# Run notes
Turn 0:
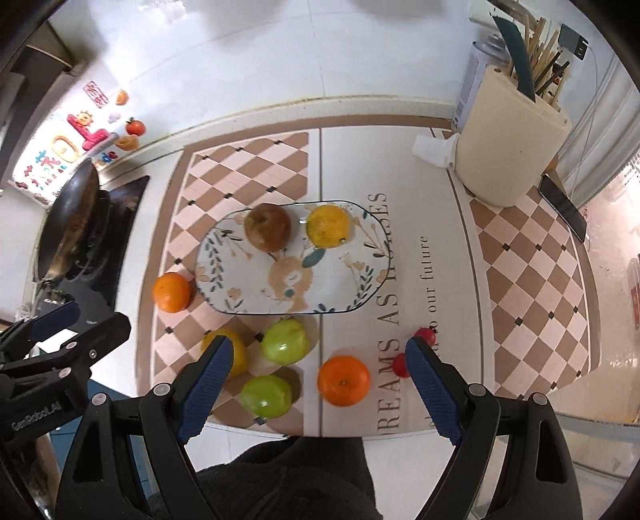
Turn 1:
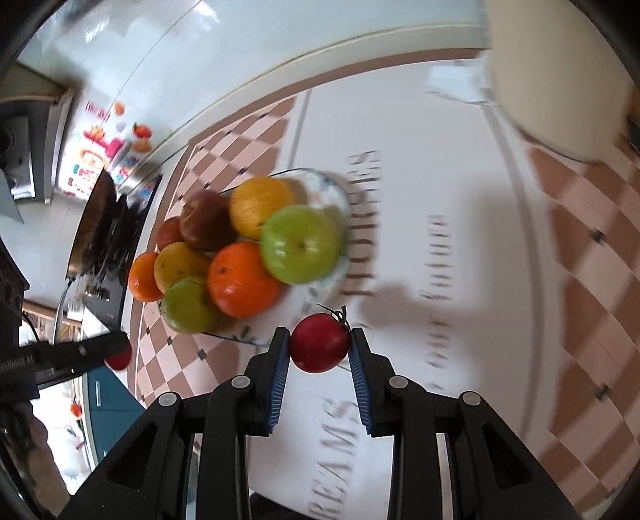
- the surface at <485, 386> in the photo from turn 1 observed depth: 0.12 m
